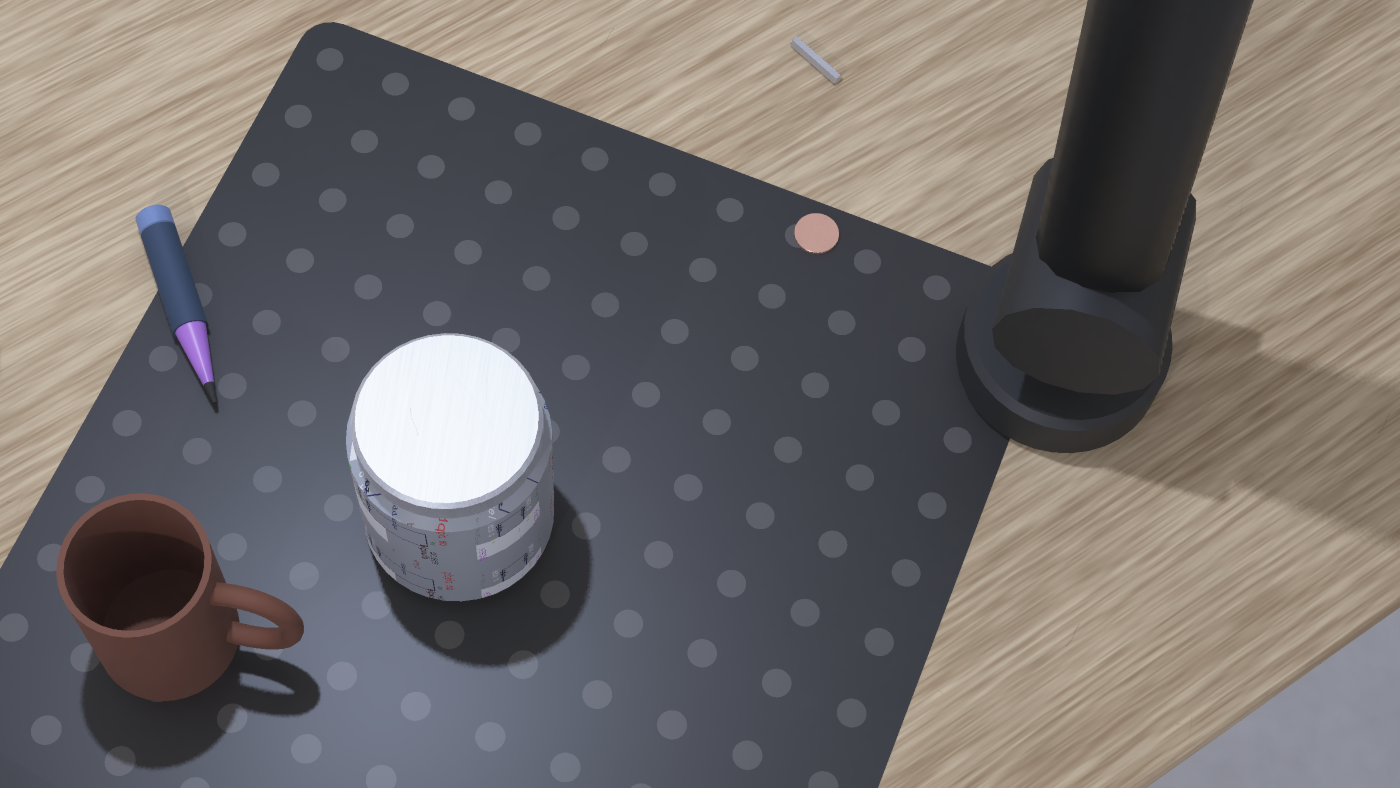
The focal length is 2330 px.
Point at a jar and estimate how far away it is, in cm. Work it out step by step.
Location: (452, 466)
Edges: (350, 469), (552, 464)
Apparent size = sqrt((552 - 350)^2 + (469 - 464)^2) = 202 px
Real size: about 8.7 cm
Distance from the camera = focal length * real size / apparent size = 2330 * 8.7 / 202 = 100.4 cm
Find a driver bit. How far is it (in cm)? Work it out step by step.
Location: (815, 60)
Edges: (792, 39), (838, 80)
Apparent size = sqrt((838 - 792)^2 + (80 - 39)^2) = 62 px
Real size: about 3.3 cm
Distance from the camera = focal length * real size / apparent size = 2330 * 3.3 / 62 = 124.0 cm
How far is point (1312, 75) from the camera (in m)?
1.227
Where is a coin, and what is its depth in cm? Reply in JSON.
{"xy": [816, 233], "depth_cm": 117.2}
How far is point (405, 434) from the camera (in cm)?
99.3
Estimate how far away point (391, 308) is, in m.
1.146
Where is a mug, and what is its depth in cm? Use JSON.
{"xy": [147, 584], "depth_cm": 107.7}
